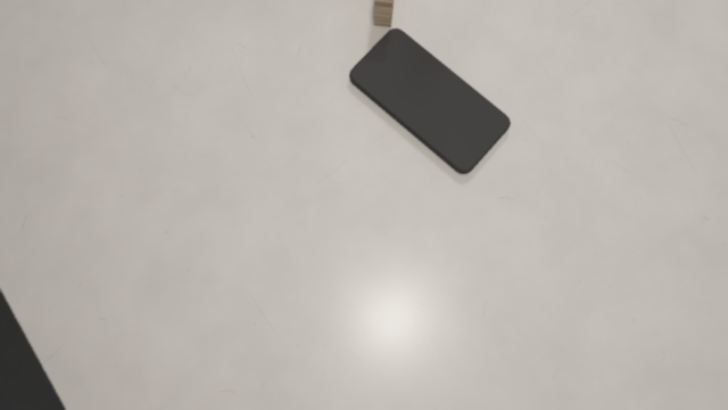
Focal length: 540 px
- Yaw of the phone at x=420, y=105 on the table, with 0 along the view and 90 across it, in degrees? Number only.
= 47
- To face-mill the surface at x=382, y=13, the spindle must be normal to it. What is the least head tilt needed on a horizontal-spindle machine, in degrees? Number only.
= 0
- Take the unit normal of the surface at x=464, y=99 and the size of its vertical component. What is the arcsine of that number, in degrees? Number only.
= 90
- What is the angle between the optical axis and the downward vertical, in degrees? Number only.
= 12
